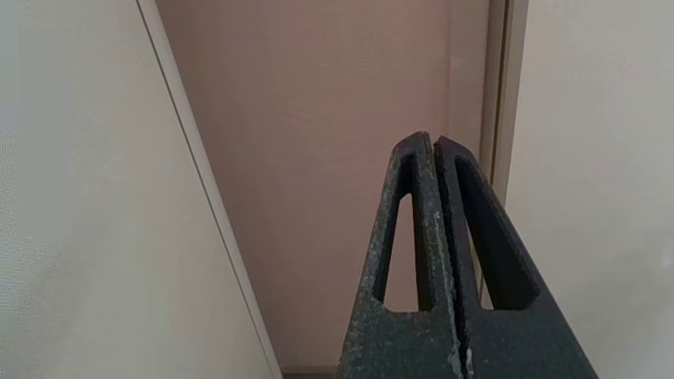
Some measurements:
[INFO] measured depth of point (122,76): 0.340 m
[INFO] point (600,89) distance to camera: 0.451 m
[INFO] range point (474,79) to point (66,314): 0.394 m
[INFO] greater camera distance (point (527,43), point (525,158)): point (525,158)
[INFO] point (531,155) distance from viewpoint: 0.503 m
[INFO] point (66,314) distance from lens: 0.287 m
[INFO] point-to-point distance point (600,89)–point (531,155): 0.089 m
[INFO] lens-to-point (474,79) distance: 0.510 m
